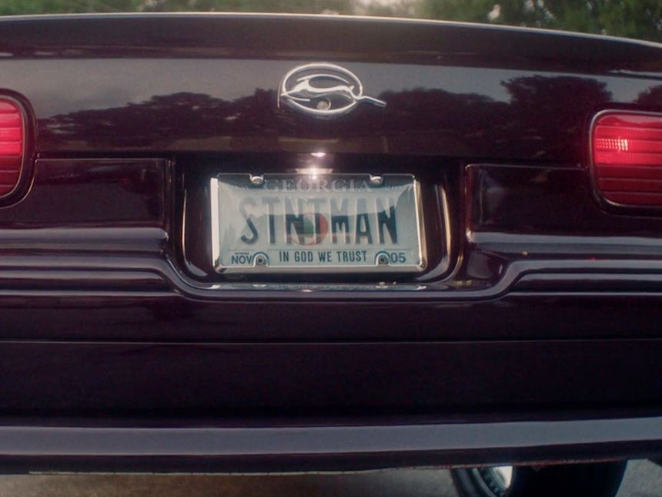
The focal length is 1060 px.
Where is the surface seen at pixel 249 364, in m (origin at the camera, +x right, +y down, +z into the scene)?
(-0.15, 0.21, 1.93)

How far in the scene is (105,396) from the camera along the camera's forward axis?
190cm

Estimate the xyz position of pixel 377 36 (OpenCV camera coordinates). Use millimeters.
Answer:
(94, -429, 2160)

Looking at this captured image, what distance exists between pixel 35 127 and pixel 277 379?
0.68m

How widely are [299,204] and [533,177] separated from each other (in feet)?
1.57

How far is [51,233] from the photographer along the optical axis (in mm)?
1978

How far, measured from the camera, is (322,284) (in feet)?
6.64

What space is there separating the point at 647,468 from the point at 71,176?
3540mm

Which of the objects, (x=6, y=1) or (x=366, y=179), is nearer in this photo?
(x=366, y=179)

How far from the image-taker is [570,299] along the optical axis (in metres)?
2.05

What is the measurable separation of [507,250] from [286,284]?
1.44ft

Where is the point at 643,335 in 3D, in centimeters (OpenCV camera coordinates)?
(59, 16, 207)

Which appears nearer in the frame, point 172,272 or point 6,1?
point 172,272

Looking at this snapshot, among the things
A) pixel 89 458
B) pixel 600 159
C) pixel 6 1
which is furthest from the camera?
pixel 6 1

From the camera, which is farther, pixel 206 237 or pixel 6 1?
pixel 6 1

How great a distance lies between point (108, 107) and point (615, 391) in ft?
3.65

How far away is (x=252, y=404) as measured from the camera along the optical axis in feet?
6.33

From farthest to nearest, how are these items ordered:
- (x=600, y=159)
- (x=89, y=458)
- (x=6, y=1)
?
(x=6, y=1) > (x=600, y=159) > (x=89, y=458)

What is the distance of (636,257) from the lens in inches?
84.3

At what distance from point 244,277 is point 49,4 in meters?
32.6

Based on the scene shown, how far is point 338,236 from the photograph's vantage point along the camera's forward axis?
2080 millimetres

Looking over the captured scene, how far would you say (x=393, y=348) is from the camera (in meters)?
1.97

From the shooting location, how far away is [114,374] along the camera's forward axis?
74.7 inches
